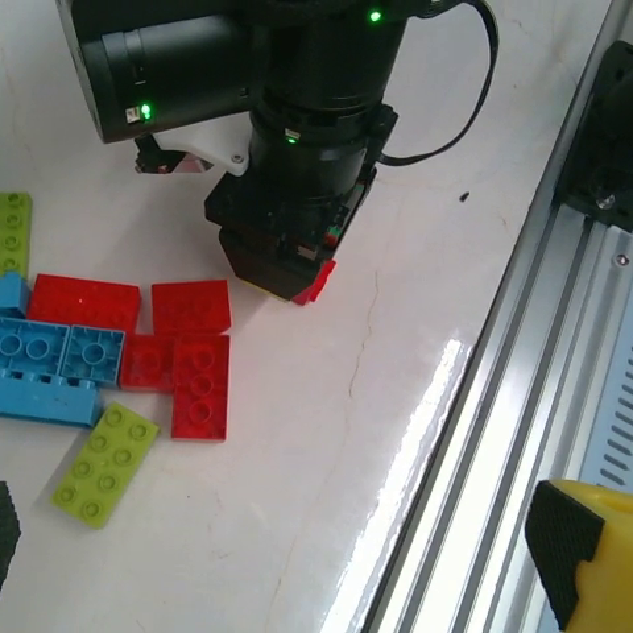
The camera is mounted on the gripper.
do i go right to grab the small green brick seen at <90, 491>? Return a boolean.
false
From fingertips to the red lego seen at <63, 300>, what's the distance?
around 26.0 cm
What is the forward (approach-axis) distance from the jaw tips to the small green brick seen at <90, 491>?
around 14.5 cm
